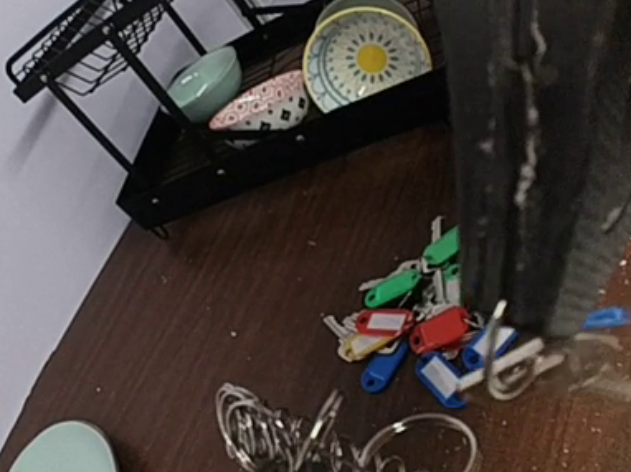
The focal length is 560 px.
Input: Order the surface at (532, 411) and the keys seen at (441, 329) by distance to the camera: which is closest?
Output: the surface at (532, 411)
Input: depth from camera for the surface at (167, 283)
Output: about 58.9 cm
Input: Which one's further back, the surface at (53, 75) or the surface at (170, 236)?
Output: the surface at (170, 236)
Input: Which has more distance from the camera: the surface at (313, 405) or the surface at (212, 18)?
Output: the surface at (212, 18)
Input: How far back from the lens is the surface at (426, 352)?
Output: about 37.0 cm
